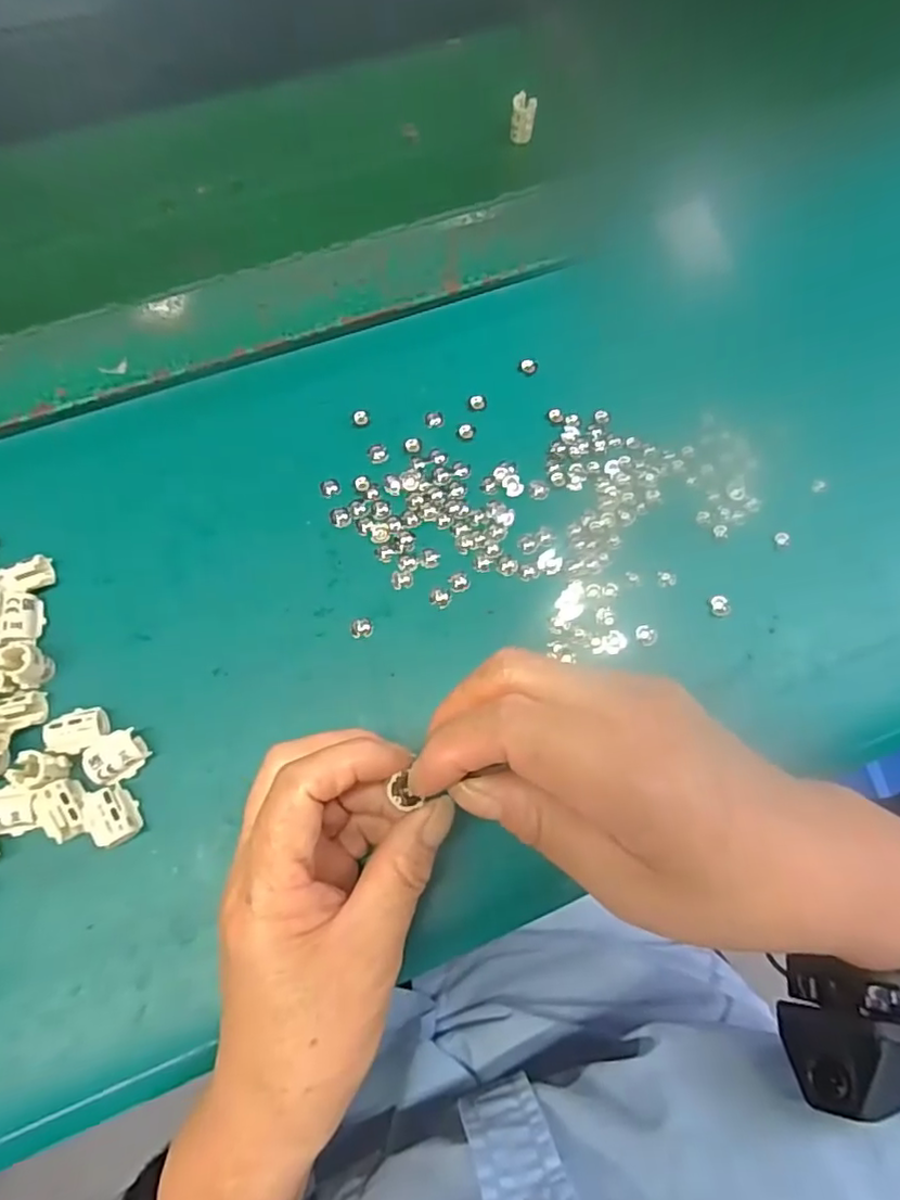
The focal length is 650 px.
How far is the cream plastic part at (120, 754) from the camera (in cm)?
27.6
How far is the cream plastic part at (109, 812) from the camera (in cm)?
26.7
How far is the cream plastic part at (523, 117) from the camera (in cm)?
40.1
